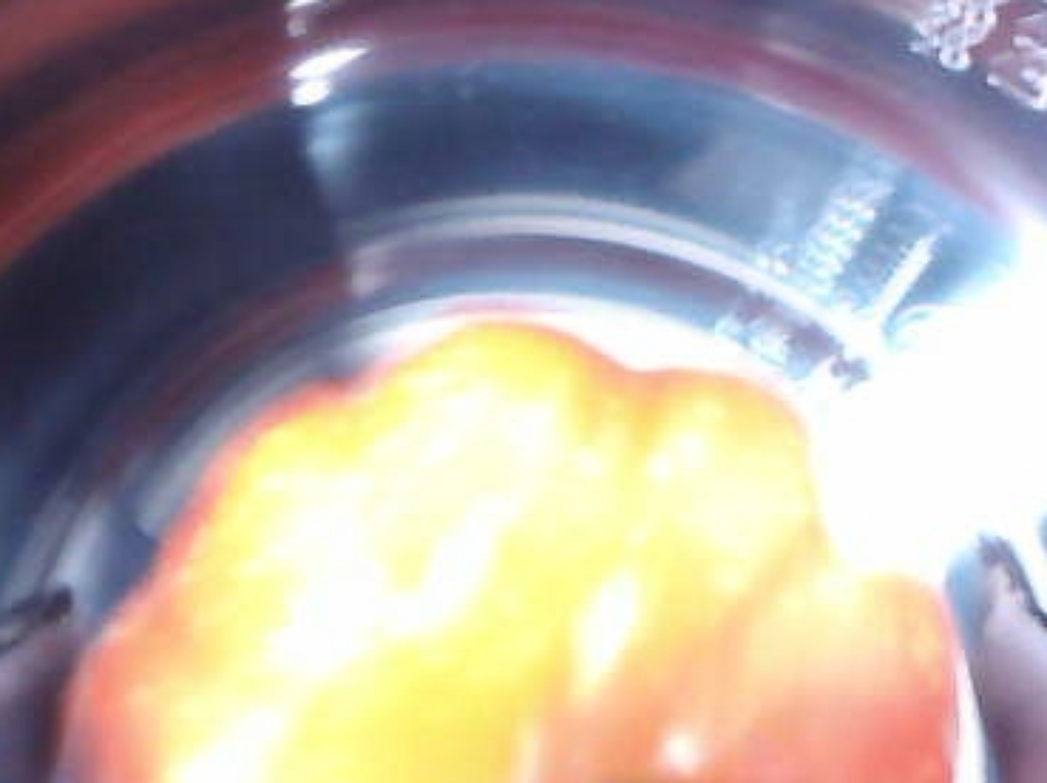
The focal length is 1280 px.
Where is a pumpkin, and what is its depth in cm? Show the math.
Position in the image: (526, 690)
Endpoints: (75, 689), (954, 689)
Size in pixels = 954 - 75 = 879 px
Real size ≈ 7.9 cm
Depth = focal length * real size / size in pixels = 1280 * 7.9 / 879 = 11.5 cm
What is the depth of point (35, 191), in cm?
15.4
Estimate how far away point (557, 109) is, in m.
0.172
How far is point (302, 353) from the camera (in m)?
0.185
